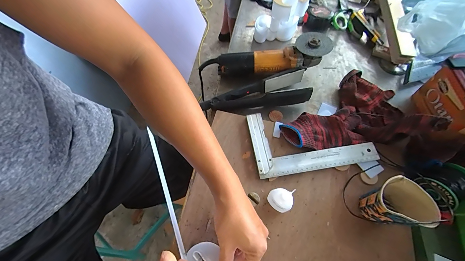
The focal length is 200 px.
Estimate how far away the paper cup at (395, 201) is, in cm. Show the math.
Endpoints: (358, 203), (441, 212)
Physical size ≈ 14.4 cm
Apparent size = √((441 - 358)² + (212 - 203)²) = 83 px
Distance from the camera = focal length × physical size / apparent size = 200 × 14.4 / 83 = 34.7 cm
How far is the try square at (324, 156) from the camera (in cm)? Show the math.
Endpoints: (256, 162), (373, 143)
Physical size ≈ 26.7 cm
Apparent size = √((373 - 256)² + (162 - 143)²) = 119 px
Distance from the camera = focal length × physical size / apparent size = 200 × 26.7 / 119 = 44.9 cm
